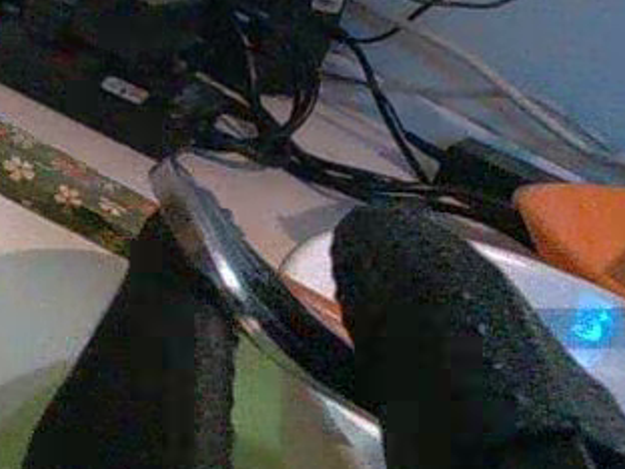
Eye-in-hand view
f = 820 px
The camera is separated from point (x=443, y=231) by 3.5 inches.
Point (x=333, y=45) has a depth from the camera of 24.8 inches.
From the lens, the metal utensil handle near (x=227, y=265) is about 3.3 inches away.
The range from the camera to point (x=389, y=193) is 18.6 inches.
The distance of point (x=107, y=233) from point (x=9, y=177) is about 0.6 inches.
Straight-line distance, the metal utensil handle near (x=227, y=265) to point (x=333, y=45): 22.4 inches.
